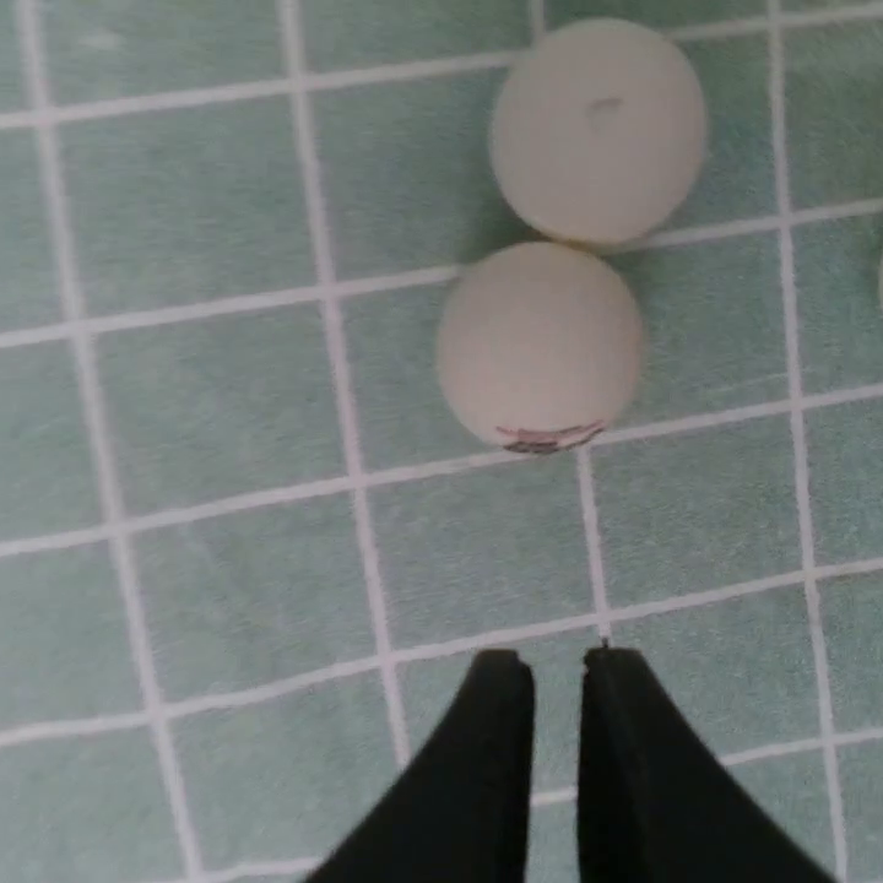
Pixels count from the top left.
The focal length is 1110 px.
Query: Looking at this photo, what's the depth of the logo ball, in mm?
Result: 213 millimetres.
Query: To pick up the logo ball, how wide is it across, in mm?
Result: 40 millimetres or so.
